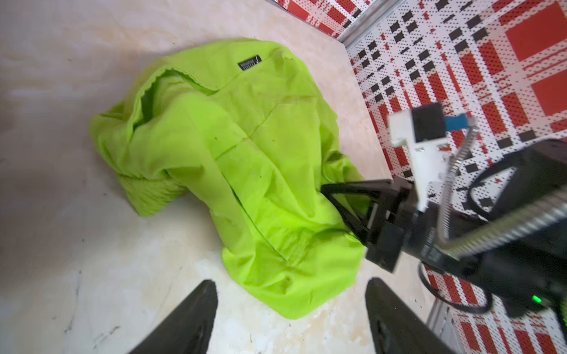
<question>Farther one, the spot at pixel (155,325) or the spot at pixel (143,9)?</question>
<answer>The spot at pixel (143,9) is deeper.</answer>
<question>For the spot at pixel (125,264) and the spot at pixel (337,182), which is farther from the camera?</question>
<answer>My answer is the spot at pixel (337,182).</answer>
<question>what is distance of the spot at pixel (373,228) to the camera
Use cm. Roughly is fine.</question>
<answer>The camera is 21 cm from the spot at pixel (373,228).</answer>
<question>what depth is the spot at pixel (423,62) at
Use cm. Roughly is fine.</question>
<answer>Estimated at 51 cm.</answer>
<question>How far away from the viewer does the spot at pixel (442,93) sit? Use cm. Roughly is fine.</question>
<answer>The camera is 49 cm from the spot at pixel (442,93).</answer>
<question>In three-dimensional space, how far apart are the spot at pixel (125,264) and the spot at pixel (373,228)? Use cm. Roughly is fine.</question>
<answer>That's roughly 22 cm.</answer>
